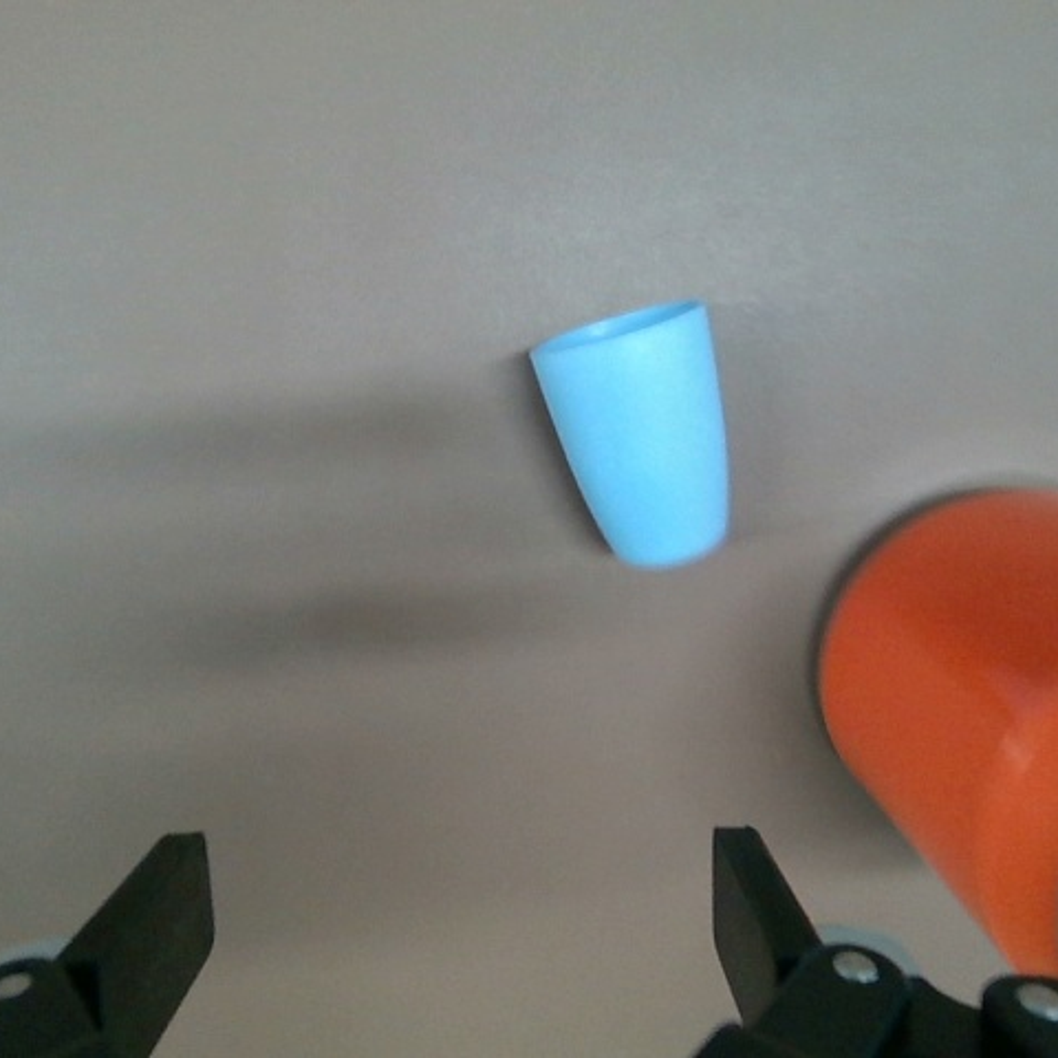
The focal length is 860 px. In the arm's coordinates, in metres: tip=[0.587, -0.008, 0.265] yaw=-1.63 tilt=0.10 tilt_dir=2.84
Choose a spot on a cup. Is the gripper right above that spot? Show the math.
Cup: at (629, 384)
Spot straight below the gripper: (504, 537)
Error right in the picture ≈ 0.053 m
Error up in the picture ≈ 0.078 m
Picture right, in the arm's axes = (cos(yaw), sin(yaw)) = (cos(-1.63), sin(-1.63)) = (-0.059, -0.998)
Picture up, in the arm's axes = (-sin(yaw), cos(yaw)) = (0.998, -0.059)
Move = error right · picture right + error up · picture up = 0.053 · (-0.059, -0.998) + 0.078 · (0.998, -0.059) = (0.075, -0.057) m
New position = tip + move = (0.587, -0.008) + (0.075, -0.057) = (0.662, -0.065) m
Length of the move = √(0.075² + (-0.057)²) = 0.094 m
Lined up (within 0.02 m)? 0.094 ≥ 0.02, so no
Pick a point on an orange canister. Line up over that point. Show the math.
Orange canister: at (1021, 638)
Spot straight below the gripper: (504, 537)
Error right in the picture ≈ 0.189 m
Error up in the picture ≈ -0.010 m
Picture right, in the arm's axes = (cos(yaw), sin(yaw)) = (cos(-1.63), sin(-1.63)) = (-0.059, -0.998)
Picture up, in the arm's axes = (-sin(yaw), cos(yaw)) = (0.998, -0.059)
Move = error right · picture right + error up · picture up = 0.189 · (-0.059, -0.998) + (-0.010) · (0.998, -0.059) = (-0.021, -0.188) m
New position = tip + move = (0.587, -0.008) + (-0.021, -0.188) = (0.566, -0.196) m
Length of the move = √((-0.021)² + (-0.188)²) = 0.189 m
Lined up already (within 0.02 m)? 0.189 ≥ 0.02, so no
